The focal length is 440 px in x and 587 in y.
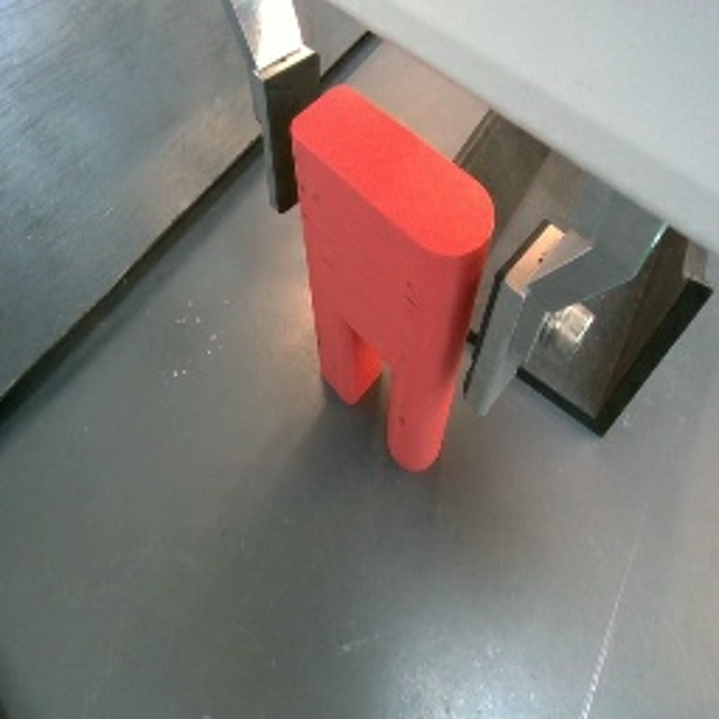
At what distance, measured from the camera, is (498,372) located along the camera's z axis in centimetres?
12.7

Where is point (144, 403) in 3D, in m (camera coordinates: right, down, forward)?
(-0.098, 0.014, 0.207)

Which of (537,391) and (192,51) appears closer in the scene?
(537,391)

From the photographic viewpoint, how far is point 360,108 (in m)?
0.130

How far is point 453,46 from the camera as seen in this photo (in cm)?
7.2

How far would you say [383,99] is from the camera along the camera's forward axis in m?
0.299

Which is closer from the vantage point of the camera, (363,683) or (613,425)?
(363,683)

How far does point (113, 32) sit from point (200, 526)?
19.6cm

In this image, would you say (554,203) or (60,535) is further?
(554,203)

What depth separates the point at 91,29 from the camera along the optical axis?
221 mm

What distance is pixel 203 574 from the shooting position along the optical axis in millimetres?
175

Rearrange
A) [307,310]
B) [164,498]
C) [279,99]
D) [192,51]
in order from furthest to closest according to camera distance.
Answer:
[192,51] > [307,310] > [164,498] > [279,99]

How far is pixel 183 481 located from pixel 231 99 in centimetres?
17.1

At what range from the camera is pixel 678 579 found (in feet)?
0.551

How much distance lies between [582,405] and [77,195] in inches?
9.90

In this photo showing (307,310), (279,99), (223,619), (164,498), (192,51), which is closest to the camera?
(279,99)

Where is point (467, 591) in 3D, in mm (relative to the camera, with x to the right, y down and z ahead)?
(45, 66, 169)

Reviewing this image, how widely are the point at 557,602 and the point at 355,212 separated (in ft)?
0.439

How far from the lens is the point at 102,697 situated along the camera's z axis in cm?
15.8

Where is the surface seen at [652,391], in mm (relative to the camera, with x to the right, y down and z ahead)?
(140, 10, 202)

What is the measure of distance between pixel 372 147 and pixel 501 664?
14.1 centimetres

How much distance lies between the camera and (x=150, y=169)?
235 mm

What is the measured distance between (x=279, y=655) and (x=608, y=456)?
0.150 metres
